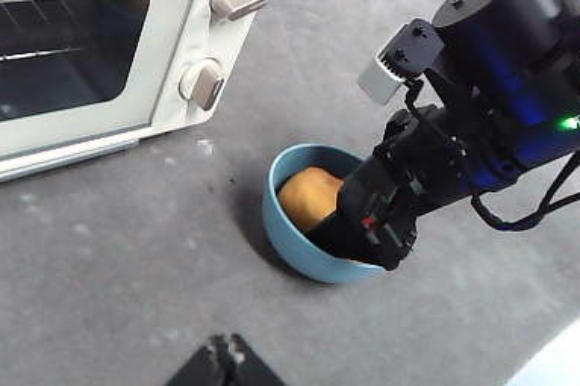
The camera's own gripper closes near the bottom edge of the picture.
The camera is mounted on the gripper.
Query: does the tool need to go right to center on the tan-orange potato
Result: Yes
Query: How big is the sideways gap from the hand to the blue bowl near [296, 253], and which way? Roughly is fine.
Result: 2 in right
Query: How much reach is still needed along the approach axis to get level with the blue bowl? Roughly is fine.
Result: 14 in
Query: The tan-orange potato — depth? Roughly is fine.
Result: 20 in
